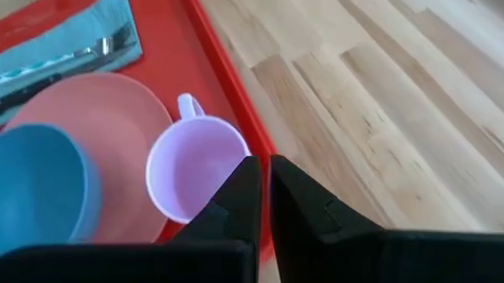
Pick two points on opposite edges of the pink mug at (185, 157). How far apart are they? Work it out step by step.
Physical size ≈ 8.3 cm
Opposite edges: (151, 197), (220, 118)
Size in the image = sqrt((220 - 151)^2 + (197 - 118)^2) = 105 px
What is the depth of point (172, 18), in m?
0.454
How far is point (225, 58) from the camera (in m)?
0.390
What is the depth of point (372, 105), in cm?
35.2
